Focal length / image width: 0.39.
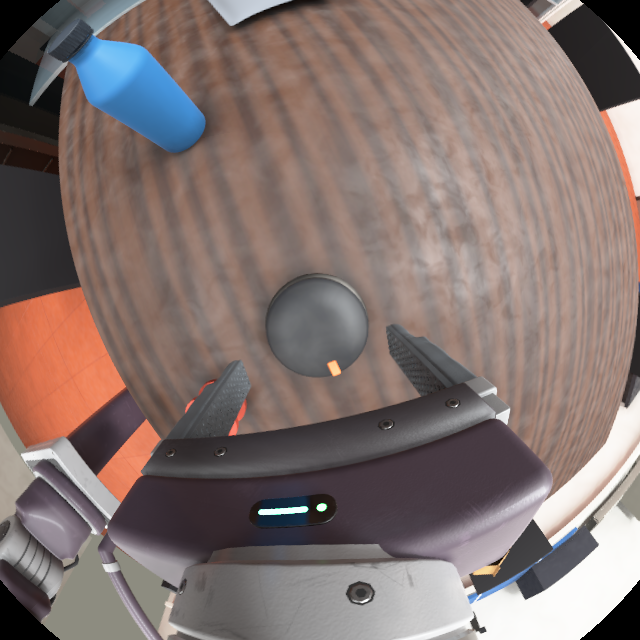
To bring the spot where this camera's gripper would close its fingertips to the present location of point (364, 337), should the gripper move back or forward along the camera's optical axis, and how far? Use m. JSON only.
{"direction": "forward", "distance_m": 0.072}

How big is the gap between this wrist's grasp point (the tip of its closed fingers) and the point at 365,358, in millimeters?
128

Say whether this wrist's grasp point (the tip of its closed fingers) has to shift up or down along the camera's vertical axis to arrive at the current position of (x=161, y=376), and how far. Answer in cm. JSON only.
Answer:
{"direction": "down", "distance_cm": 5.2}

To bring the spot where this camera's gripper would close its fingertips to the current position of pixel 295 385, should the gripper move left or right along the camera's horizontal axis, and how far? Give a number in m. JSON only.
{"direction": "left", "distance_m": 0.028}

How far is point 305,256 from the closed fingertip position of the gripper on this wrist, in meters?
0.13

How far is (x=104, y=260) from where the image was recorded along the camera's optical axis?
25.5 centimetres

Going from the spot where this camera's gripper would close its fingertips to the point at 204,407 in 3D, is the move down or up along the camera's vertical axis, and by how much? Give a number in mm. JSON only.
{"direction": "down", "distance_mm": 18}

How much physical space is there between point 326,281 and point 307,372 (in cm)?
9.9

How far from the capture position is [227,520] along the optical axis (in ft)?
0.13

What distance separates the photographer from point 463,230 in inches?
10.20

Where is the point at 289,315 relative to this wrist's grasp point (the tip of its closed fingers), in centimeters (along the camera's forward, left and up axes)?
(6.3, 2.7, 3.3)

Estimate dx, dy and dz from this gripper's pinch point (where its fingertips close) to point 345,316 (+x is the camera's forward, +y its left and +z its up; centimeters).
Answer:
(6.4, -2.9, 3.2)

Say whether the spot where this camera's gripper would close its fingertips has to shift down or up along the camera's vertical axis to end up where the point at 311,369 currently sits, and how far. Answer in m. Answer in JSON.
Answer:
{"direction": "down", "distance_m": 0.024}

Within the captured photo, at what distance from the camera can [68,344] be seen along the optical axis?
44.07 inches

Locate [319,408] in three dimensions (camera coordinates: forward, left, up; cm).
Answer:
(31.2, 0.1, -11.6)

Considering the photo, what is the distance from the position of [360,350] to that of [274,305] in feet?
0.33

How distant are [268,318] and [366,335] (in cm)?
10.3

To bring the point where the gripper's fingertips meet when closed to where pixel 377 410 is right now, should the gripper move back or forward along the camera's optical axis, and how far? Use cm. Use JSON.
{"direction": "back", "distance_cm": 11.3}

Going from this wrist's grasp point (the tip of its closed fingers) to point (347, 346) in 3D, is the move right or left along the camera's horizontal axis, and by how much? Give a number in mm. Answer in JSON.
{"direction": "right", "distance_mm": 32}

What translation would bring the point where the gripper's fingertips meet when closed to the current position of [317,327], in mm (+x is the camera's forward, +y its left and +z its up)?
(65, -1, 21)
